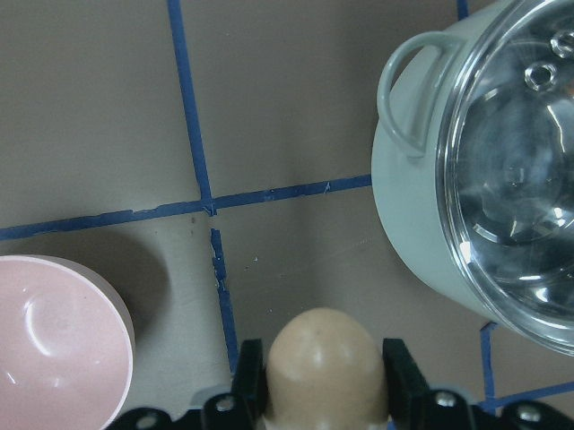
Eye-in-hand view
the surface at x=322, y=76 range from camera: 13.8 inches.
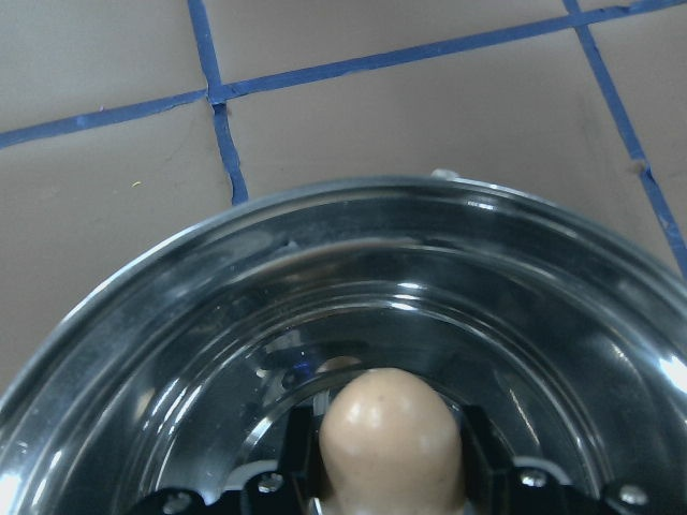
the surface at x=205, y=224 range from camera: 6.0 inches.
